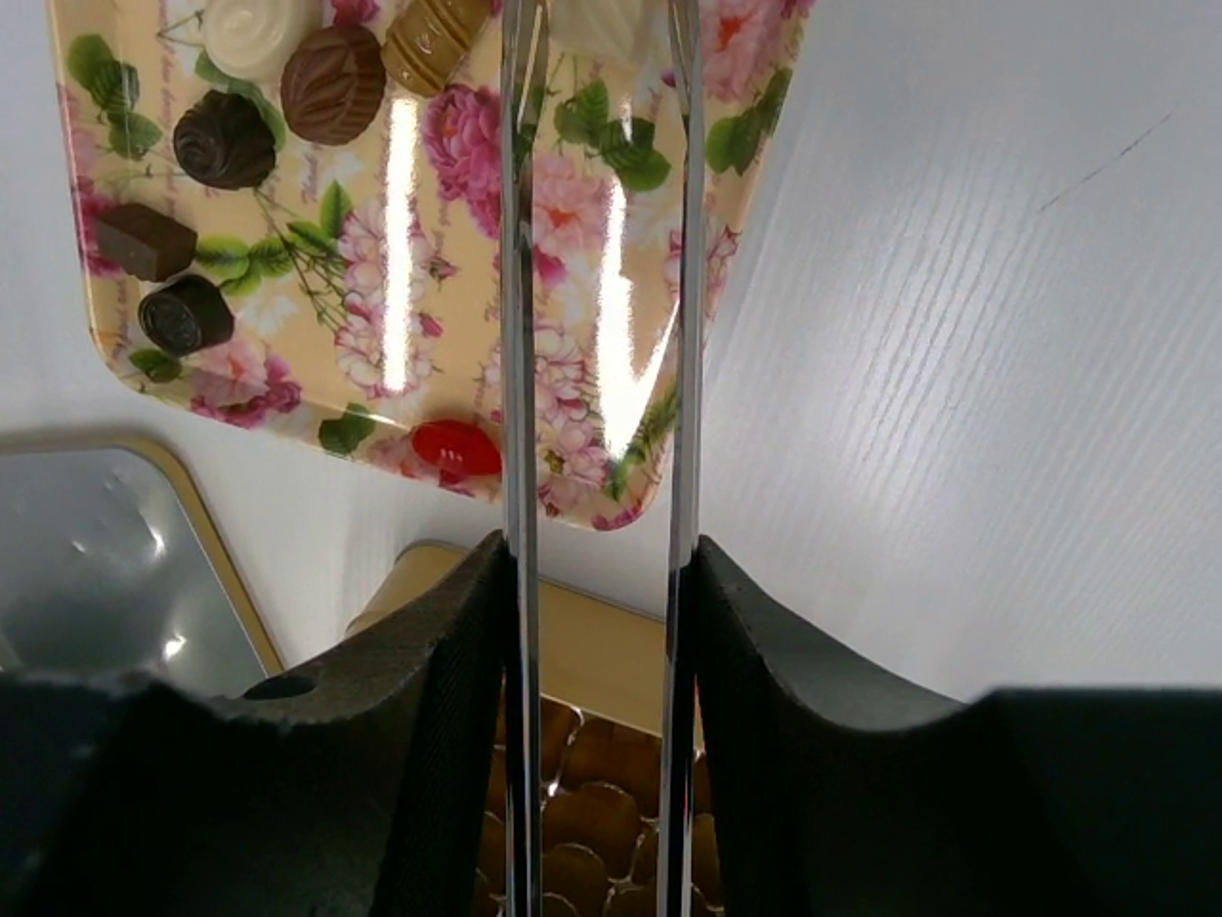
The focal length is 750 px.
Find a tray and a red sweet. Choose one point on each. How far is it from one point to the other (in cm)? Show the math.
Tray: pixel (354, 268), depth ≈ 25.2 cm
Red sweet: pixel (455, 447), depth ≈ 26.5 cm
Difference in the image plane ≈ 6.8 cm
Depth difference = 26.5 - 25.2 = 1.3 cm
Distance = sqrt(difference in the image plane^2 + depth difference^2) = sqrt(6.8^2 + 1.3^2) = 6.9 cm
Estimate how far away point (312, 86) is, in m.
0.212
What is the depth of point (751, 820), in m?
0.074
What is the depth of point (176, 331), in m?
0.262
